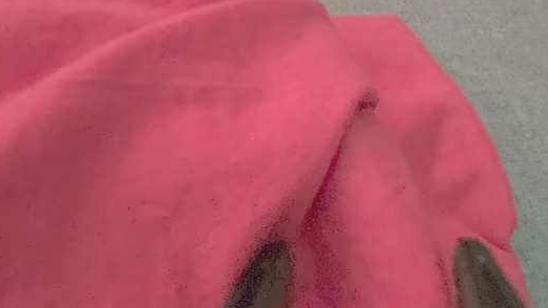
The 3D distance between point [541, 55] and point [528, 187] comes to 8.1 cm.
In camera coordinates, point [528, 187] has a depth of 18.6 cm.
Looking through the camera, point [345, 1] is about 24.9 cm away.
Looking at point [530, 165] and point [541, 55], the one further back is point [541, 55].
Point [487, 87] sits 21.9 cm from the camera.
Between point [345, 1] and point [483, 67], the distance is 7.1 cm.
